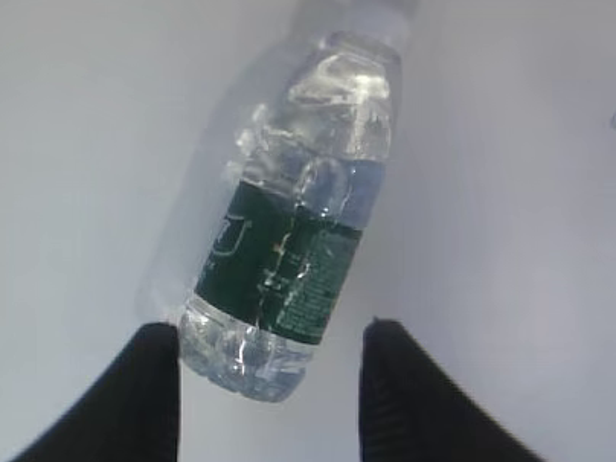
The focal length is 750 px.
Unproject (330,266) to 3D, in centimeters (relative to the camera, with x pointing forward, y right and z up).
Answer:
(31.3, 0.9, -1.4)

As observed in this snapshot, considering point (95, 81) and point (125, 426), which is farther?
point (95, 81)

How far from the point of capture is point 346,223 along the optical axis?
0.315 m

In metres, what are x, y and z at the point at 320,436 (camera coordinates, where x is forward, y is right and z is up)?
(0.375, 0.006, -0.100)

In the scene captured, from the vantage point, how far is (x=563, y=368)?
1.275 feet

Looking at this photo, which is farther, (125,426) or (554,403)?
(554,403)

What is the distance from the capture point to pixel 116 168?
0.350 meters

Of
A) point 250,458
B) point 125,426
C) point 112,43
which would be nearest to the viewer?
point 125,426

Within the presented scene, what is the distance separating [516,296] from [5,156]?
256mm

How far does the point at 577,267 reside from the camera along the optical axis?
385 millimetres

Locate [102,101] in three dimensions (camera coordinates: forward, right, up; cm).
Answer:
(34.6, -9.7, 6.1)

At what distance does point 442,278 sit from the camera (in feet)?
1.235

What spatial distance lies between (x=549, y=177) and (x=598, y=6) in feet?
0.286

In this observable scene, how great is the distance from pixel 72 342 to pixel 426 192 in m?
0.185

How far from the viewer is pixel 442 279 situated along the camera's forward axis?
376 millimetres

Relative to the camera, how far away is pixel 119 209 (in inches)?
13.85

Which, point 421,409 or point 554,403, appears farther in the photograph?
point 554,403

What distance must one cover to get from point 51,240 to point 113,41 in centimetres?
9.8

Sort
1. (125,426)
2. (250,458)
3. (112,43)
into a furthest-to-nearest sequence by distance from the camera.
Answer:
(250,458) > (112,43) > (125,426)

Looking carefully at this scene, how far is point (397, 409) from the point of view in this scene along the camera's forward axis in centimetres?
9.9

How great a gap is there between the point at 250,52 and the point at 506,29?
0.126 meters

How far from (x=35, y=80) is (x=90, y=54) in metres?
0.028

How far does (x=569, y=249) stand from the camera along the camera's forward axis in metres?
0.384
